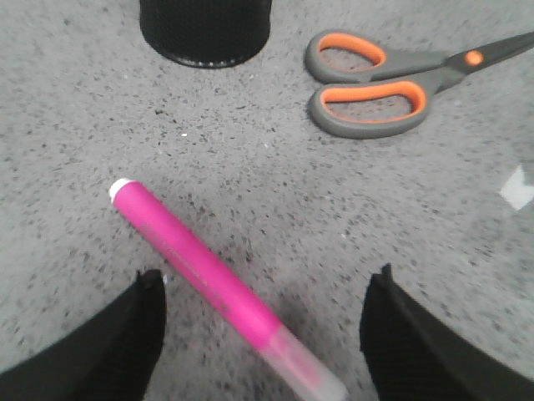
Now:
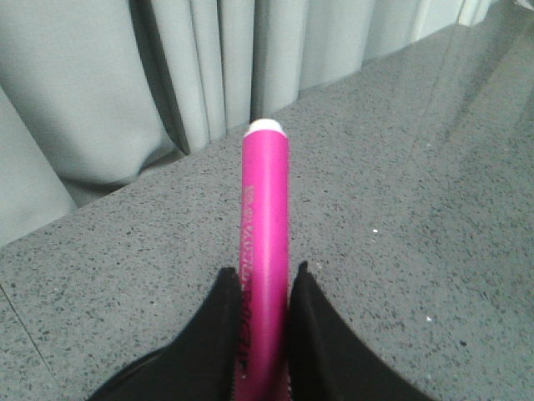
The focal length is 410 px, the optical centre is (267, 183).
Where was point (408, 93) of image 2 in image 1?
out of view
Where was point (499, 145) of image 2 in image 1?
out of view
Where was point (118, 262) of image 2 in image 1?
out of view
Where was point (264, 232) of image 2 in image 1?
moved
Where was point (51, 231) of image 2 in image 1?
out of view
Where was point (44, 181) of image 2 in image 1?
out of view
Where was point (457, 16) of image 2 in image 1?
out of view
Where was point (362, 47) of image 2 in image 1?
out of view
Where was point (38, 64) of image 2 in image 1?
out of view
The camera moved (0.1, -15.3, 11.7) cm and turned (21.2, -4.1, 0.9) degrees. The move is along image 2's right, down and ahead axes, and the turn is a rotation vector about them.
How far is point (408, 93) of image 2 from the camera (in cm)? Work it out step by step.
Same point in image 1: out of view, so can't triangulate
Depth by eye ≈ 47.0 cm
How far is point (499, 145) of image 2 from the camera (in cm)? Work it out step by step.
Same point in image 1: out of view, so can't triangulate
Depth by eye ≈ 39.9 cm
